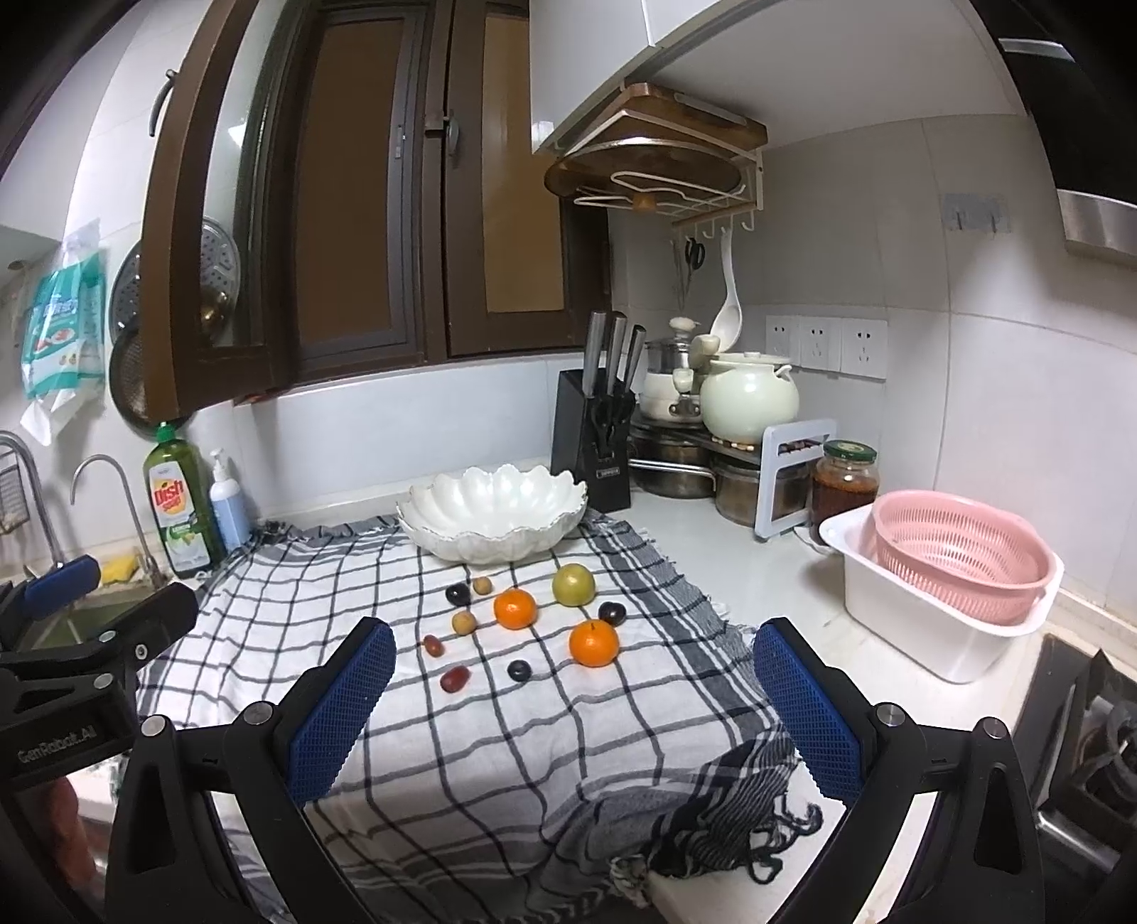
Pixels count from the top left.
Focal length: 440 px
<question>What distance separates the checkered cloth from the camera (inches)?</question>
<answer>10.8</answer>
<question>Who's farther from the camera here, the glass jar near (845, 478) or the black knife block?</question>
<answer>black knife block</answer>
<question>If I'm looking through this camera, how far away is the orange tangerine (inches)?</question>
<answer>17.2</answer>
